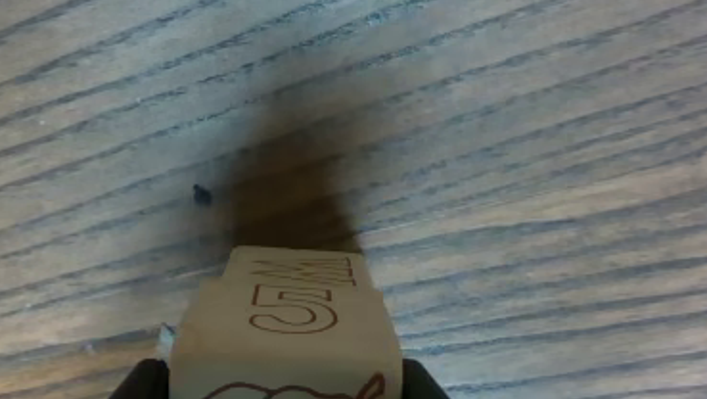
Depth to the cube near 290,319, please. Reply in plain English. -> From where the picture was taken, the cube near 290,319 is about 0.096 m away.
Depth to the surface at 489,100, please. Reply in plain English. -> From where the picture was taken, the surface at 489,100 is about 0.138 m away.
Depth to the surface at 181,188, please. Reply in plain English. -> From where the picture was taken, the surface at 181,188 is about 0.135 m away.
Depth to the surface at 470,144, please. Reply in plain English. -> From where the picture was taken, the surface at 470,144 is about 0.139 m away.
